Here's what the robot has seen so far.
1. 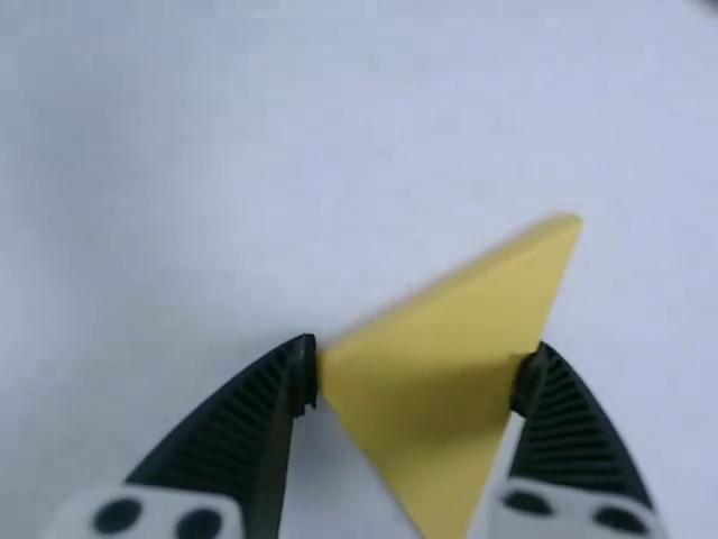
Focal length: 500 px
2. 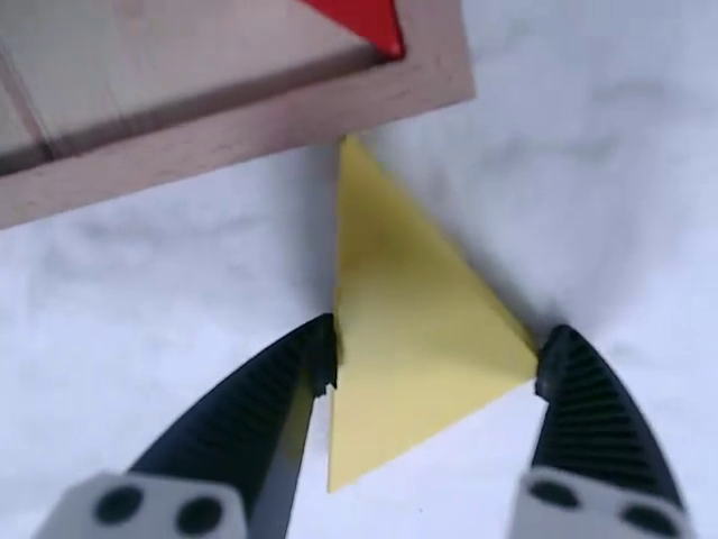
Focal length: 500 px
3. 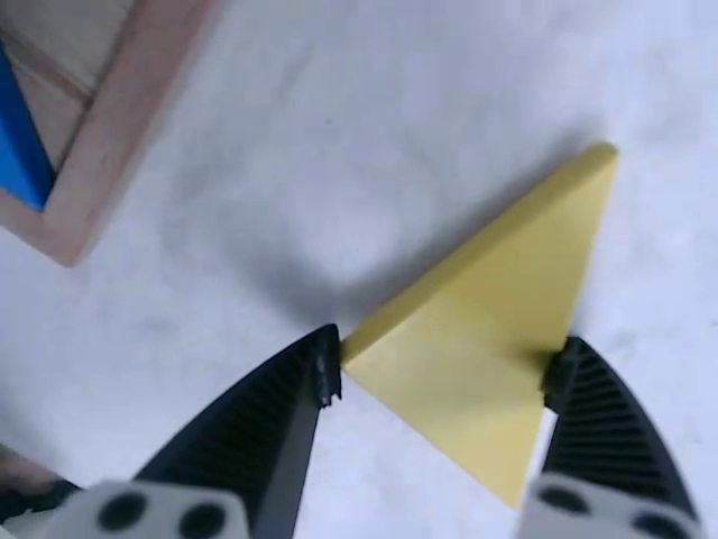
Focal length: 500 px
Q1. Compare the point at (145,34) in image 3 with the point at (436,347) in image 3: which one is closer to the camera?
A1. point at (145,34) in image 3

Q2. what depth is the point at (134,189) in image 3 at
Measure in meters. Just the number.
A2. 0.124

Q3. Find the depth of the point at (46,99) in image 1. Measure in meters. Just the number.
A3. 0.113

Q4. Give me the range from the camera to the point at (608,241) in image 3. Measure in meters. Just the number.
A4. 0.117

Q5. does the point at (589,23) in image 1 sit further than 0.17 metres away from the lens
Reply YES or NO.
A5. NO

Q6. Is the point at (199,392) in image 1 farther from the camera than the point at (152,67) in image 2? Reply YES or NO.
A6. YES

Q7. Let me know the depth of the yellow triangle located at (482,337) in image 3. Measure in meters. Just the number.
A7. 0.124

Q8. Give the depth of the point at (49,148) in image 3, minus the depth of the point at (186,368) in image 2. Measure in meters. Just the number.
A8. -0.029

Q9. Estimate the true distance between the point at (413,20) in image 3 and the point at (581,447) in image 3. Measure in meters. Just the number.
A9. 0.086

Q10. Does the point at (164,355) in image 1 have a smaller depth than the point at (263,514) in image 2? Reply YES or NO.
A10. NO

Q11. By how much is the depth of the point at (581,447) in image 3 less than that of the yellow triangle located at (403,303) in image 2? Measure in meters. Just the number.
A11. 0.036

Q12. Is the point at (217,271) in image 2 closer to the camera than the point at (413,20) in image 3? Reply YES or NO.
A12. NO

